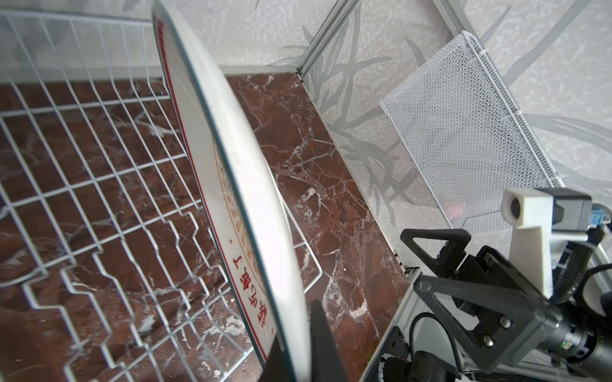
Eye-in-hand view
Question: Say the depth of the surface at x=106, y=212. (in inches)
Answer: Approximately 12.3 in

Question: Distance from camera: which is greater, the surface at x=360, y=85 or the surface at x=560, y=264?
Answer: The surface at x=360, y=85

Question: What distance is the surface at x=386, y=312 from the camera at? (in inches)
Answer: Approximately 22.2 in

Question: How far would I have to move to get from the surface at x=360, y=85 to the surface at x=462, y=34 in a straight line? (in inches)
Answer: Approximately 11.3 in

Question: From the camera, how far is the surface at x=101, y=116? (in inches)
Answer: Approximately 13.8 in

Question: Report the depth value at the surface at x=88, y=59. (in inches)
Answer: Approximately 14.2 in

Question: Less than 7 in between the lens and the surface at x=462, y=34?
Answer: No

